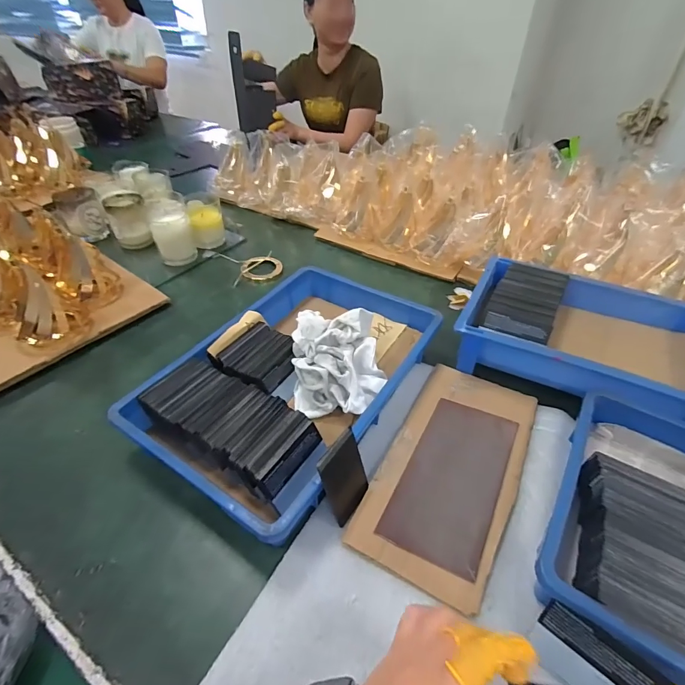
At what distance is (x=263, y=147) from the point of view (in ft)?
2.870

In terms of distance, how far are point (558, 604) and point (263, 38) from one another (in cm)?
255.6

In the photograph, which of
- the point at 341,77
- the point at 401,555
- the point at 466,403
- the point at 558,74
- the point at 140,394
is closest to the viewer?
the point at 401,555

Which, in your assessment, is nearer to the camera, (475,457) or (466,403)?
(475,457)

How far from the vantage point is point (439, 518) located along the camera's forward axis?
1.265 feet

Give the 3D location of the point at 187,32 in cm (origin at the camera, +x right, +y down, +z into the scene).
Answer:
(-84.3, -168.4, 209.7)

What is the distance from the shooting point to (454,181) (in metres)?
0.842

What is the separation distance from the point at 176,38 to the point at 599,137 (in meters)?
2.191

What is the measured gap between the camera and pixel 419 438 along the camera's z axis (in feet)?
1.489

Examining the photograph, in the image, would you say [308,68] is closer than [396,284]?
No

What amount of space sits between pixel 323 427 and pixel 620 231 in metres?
0.548

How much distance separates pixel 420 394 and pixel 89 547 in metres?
0.391

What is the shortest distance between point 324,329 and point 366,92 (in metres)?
1.209

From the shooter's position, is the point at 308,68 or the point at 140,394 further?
the point at 308,68

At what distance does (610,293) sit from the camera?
0.569m

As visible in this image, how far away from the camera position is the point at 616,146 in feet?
5.048

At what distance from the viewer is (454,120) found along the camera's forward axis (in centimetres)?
148.5

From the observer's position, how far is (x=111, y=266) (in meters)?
0.679

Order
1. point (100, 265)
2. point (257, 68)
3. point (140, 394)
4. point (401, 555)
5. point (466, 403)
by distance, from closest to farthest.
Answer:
point (401, 555) → point (140, 394) → point (466, 403) → point (100, 265) → point (257, 68)

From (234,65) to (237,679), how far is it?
53.08 inches

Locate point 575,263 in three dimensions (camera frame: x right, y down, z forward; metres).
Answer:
(0.391, -0.132, 0.648)

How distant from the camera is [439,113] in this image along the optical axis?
1.560 meters

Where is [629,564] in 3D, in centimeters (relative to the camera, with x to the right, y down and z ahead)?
(23.2, 18.0, 31.2)
